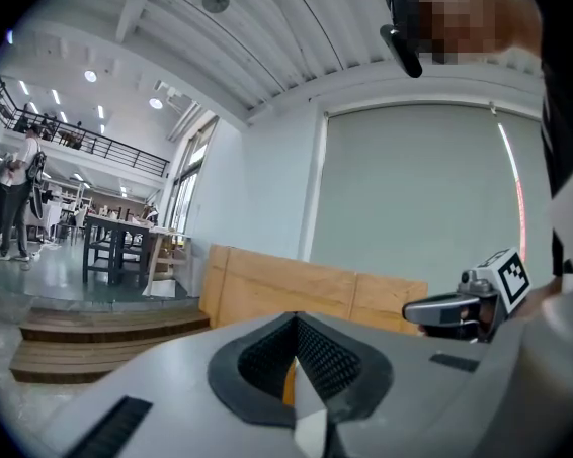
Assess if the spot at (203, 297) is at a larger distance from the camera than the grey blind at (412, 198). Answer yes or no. Yes
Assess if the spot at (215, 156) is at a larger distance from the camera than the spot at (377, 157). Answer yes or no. Yes
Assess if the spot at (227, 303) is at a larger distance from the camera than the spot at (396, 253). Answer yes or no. Yes
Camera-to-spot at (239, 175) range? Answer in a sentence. It's roughly 1.83 m from the lens.
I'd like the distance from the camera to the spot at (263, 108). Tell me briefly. Somewhere near 1.69 m.
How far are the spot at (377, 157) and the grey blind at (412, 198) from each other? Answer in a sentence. My estimate is 0.45 m.
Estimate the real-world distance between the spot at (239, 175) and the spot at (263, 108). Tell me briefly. Estimated: 0.95 m.
